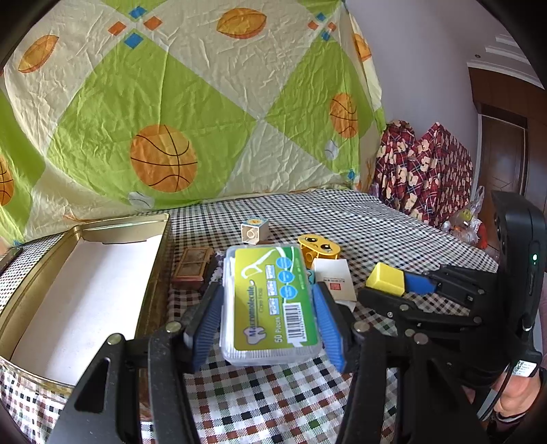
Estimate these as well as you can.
If you listed the objects in the order a Hebrew reader scans a line, which comes first, the small white cube at (255, 230) or the yellow block at (388, 279)? Return JSON.
Answer: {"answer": "the yellow block"}
In a re-render with exponential distance fog, which would show stronger contrast, the small white cube at (255, 230) or the yellow block at (388, 279)? Return JSON.
Answer: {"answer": "the yellow block"}
After exchanging the positions of the small white cube at (255, 230) and the yellow block at (388, 279), would the camera see the yellow block at (388, 279) as the more distant of the two? Return JSON.
Answer: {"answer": "yes"}
If the yellow block at (388, 279) were knocked directly away from the small white cube at (255, 230), would it slide toward the right or left edge of the picture? Return JSON.
Answer: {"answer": "right"}
